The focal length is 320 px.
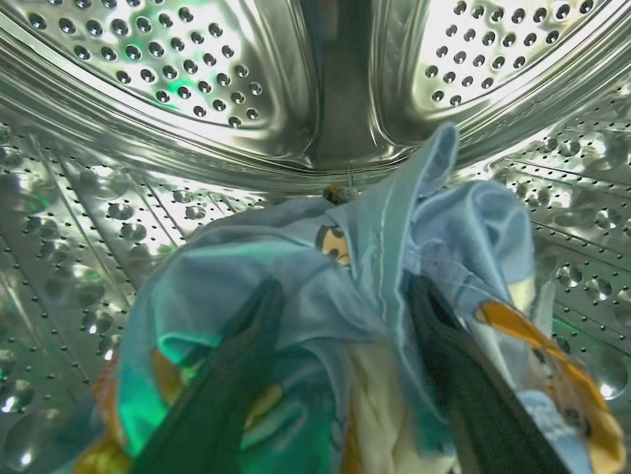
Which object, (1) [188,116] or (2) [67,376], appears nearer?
(2) [67,376]

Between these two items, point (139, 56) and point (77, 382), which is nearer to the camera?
point (77, 382)

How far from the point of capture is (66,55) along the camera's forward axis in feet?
0.764

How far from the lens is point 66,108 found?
0.809 ft

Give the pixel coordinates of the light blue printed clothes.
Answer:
[303, 264]

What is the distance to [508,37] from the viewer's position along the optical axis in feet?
0.707

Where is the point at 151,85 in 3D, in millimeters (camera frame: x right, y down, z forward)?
(-123, -114, 254)

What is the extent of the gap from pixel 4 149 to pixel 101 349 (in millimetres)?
141

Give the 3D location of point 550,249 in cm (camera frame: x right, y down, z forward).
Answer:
(16.0, 0.9, 20.4)

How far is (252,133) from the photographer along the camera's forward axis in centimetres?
28.6

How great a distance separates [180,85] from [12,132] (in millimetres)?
109

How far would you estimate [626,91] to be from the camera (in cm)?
19.4

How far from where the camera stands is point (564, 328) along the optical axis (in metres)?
0.179

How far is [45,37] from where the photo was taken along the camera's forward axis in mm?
222

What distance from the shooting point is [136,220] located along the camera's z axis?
23.9 cm

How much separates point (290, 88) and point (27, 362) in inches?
9.02

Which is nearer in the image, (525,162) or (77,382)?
(77,382)
